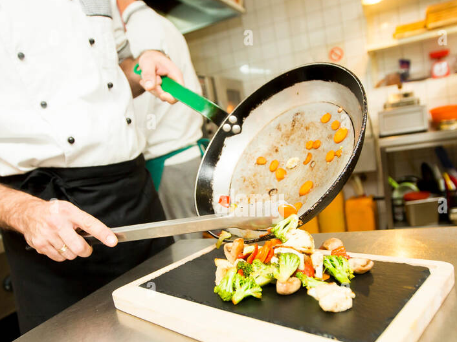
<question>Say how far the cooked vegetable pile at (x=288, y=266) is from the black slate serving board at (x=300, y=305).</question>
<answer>A string stretched from the cooked vegetable pile at (x=288, y=266) to the black slate serving board at (x=300, y=305) would measure 0.051 m.</answer>
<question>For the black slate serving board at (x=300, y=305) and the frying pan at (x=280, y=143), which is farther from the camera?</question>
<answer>Measured from the camera, the farther of the black slate serving board at (x=300, y=305) and the frying pan at (x=280, y=143) is the frying pan.</answer>
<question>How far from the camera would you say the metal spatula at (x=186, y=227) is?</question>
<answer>The metal spatula at (x=186, y=227) has a depth from the camera of 0.619 m.</answer>
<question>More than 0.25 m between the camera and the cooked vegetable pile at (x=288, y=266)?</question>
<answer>Yes</answer>
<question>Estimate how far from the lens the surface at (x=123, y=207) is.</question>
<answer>Relative to the camera, the surface at (x=123, y=207) sits at a depth of 0.857 m.</answer>
